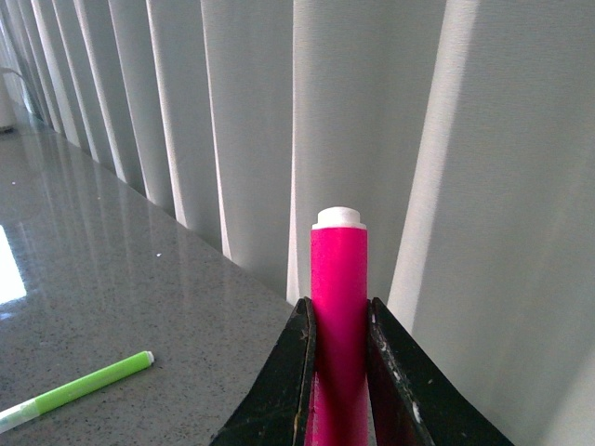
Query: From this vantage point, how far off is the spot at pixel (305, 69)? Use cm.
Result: Roughly 30.8 cm
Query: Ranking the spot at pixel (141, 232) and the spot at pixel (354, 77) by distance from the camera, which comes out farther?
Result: The spot at pixel (141, 232)
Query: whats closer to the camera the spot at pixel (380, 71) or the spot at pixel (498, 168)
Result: The spot at pixel (498, 168)
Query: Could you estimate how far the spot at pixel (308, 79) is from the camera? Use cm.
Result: Roughly 31.2 cm
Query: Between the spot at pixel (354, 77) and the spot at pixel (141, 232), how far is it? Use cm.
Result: Roughly 47.8 cm
